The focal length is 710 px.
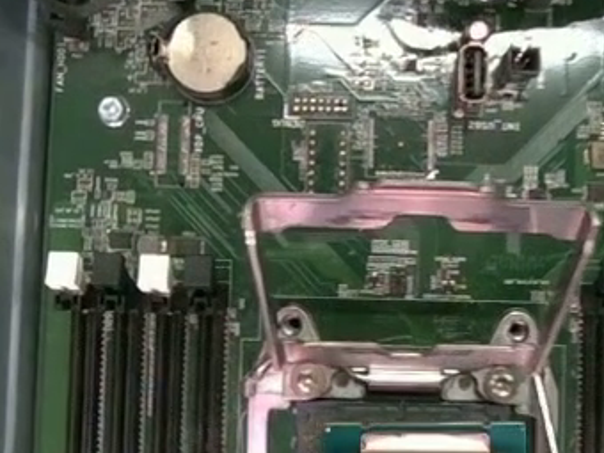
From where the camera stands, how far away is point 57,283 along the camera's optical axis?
165 mm

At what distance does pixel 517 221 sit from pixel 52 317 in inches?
4.61

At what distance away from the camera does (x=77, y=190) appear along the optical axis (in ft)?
0.604

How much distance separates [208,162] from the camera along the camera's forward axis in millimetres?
181

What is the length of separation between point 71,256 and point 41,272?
22 millimetres

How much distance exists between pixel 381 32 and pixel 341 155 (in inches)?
1.30

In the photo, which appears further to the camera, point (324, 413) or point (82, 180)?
point (82, 180)

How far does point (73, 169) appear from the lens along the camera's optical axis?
184 millimetres

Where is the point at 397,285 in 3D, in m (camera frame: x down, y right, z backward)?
(0.015, 0.024, -0.175)

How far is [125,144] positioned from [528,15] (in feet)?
0.354

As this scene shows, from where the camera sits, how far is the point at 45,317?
0.179 m

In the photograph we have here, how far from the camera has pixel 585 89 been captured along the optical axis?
0.173 metres

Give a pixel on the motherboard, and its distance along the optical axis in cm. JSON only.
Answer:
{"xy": [352, 125], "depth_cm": 17.8}

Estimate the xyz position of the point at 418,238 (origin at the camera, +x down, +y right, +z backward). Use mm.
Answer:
(3, 29, -175)

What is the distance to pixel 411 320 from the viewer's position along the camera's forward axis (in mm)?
174

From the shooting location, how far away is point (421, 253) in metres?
0.175

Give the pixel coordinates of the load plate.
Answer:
(423, 215)
